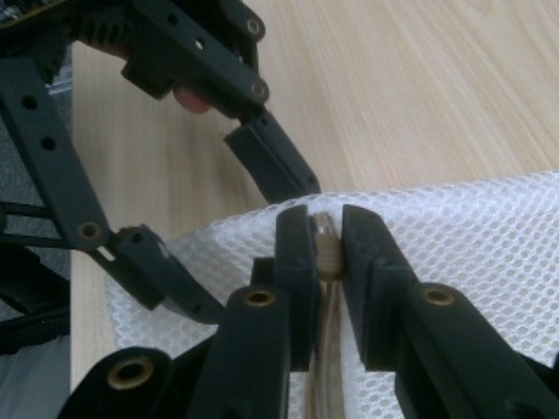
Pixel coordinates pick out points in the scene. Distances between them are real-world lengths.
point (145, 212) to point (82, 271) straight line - 1.5 inches
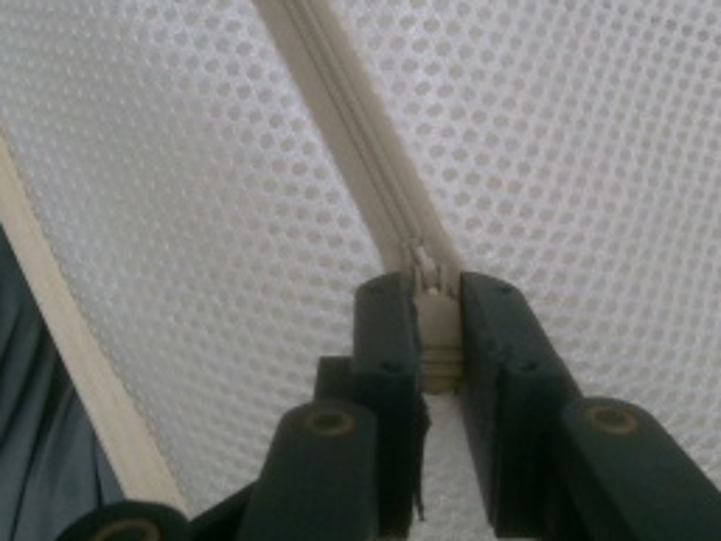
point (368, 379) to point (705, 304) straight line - 3.6 inches
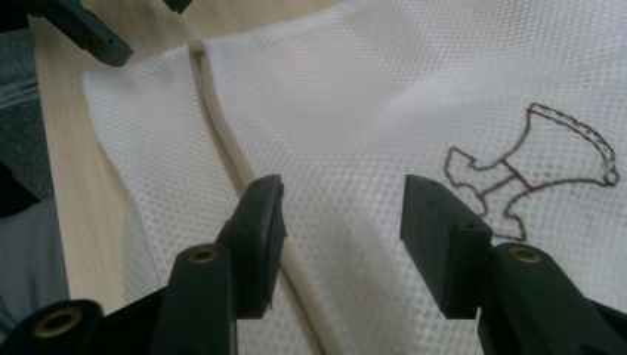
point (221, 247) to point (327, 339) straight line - 3.7 inches
